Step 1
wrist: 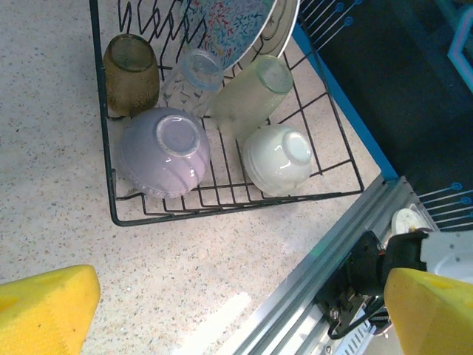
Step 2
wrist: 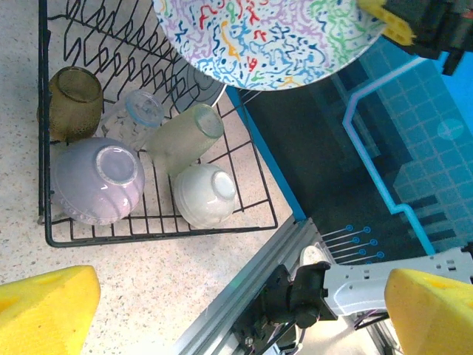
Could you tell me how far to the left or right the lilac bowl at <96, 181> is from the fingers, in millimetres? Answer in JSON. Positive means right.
{"right_mm": -161}
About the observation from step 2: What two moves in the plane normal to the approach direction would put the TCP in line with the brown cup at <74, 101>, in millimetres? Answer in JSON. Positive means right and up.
{"right_mm": -189, "up_mm": 3}
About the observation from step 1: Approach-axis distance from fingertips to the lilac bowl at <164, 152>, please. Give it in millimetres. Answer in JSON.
{"value_mm": 219}
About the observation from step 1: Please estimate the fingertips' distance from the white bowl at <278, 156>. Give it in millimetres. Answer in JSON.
{"value_mm": 317}
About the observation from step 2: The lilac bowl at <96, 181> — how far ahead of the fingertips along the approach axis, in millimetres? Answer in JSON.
{"value_mm": 212}
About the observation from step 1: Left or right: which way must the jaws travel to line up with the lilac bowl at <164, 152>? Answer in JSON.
{"value": "left"}
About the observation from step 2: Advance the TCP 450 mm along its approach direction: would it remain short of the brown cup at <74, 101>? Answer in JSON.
{"value": false}
